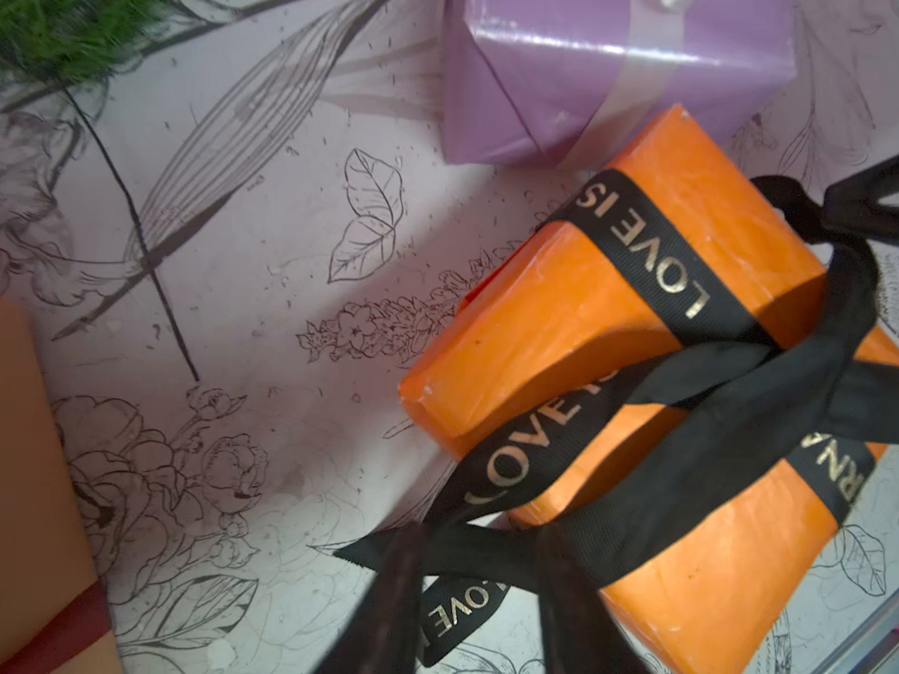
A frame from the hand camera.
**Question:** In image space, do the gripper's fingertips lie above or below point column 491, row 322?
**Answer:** below

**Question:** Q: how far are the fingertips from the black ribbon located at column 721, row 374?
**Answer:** around 81 mm

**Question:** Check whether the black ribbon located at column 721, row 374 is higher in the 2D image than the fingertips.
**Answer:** yes

